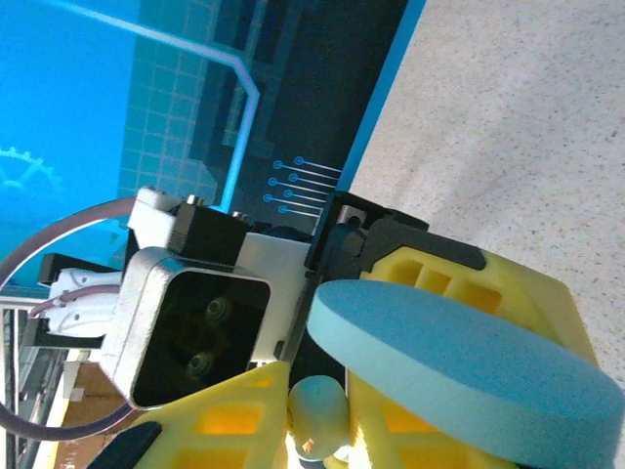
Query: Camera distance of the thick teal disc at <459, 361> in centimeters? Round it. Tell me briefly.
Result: Close to 6 centimetres.
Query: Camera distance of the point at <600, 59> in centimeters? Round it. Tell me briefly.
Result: Close to 34 centimetres.
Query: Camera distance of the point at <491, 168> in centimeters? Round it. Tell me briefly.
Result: Close to 43 centimetres.
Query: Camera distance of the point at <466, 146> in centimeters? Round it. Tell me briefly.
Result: Close to 47 centimetres.
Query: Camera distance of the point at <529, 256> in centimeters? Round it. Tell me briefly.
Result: Close to 37 centimetres.
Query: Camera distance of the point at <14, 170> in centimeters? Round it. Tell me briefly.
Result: Close to 63 centimetres.
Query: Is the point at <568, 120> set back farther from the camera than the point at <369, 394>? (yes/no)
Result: yes
